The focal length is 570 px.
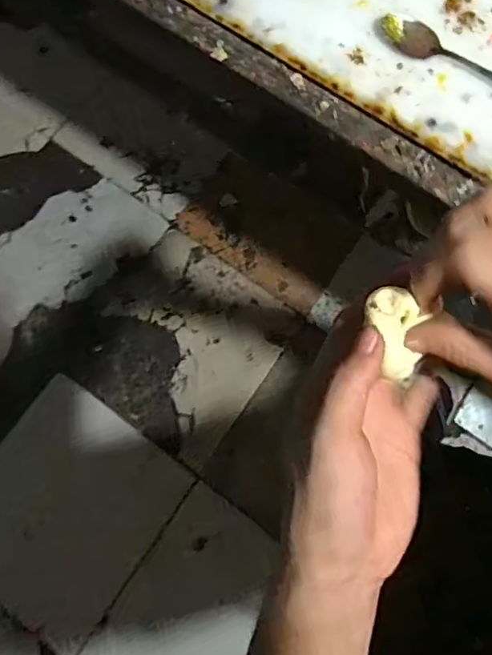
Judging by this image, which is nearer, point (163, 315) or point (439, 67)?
point (439, 67)

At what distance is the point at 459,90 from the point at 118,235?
1175 mm

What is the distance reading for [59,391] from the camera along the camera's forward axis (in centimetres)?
152.6

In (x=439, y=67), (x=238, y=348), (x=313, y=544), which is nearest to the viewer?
(x=313, y=544)

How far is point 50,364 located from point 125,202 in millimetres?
425

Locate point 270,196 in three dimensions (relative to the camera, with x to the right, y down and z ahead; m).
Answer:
(0.061, -0.326, 1.388)

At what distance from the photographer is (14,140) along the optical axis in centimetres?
158.4

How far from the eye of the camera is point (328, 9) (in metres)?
0.488

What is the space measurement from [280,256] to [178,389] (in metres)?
0.387

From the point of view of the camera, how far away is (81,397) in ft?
4.968

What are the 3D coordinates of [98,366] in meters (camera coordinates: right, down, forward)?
(-0.337, 0.069, 1.517)

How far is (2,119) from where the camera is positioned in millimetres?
1581

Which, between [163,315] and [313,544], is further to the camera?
[163,315]

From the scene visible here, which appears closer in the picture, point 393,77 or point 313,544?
point 313,544

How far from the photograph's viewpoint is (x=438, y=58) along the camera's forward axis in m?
0.469

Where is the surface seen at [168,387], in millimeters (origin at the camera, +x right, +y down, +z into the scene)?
(-167, 120, 1467)

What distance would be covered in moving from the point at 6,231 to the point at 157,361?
0.523 meters

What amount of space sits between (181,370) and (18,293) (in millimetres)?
458

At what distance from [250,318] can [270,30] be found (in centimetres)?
98.1

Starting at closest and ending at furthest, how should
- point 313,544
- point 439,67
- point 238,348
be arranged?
point 313,544 < point 439,67 < point 238,348

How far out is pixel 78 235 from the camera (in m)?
1.537

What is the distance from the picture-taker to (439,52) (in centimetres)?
46.9

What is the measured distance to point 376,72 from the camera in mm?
477
